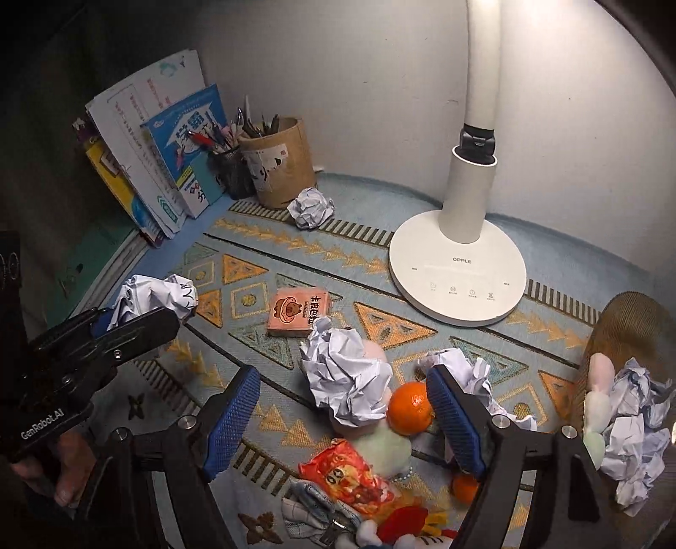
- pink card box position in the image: x=298, y=313
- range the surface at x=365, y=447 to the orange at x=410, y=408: 41 mm.
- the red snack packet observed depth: 142 mm.
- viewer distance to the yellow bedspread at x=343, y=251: Not in view.
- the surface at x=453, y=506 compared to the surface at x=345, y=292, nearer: The surface at x=453, y=506.
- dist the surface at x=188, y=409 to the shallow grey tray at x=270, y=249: Not visible.
